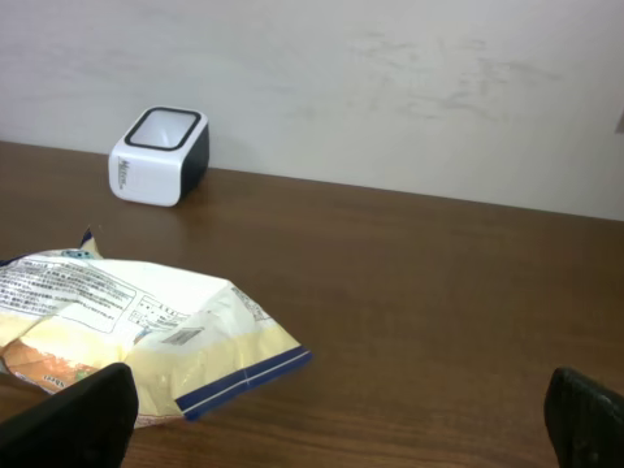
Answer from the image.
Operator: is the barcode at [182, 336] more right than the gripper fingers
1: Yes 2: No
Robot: 2
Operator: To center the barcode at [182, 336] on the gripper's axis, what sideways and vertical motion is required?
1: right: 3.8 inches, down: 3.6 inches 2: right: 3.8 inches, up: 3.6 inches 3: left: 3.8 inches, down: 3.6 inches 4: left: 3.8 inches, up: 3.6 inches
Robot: 3
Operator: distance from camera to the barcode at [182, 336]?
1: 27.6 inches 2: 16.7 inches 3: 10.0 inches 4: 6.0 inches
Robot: 3
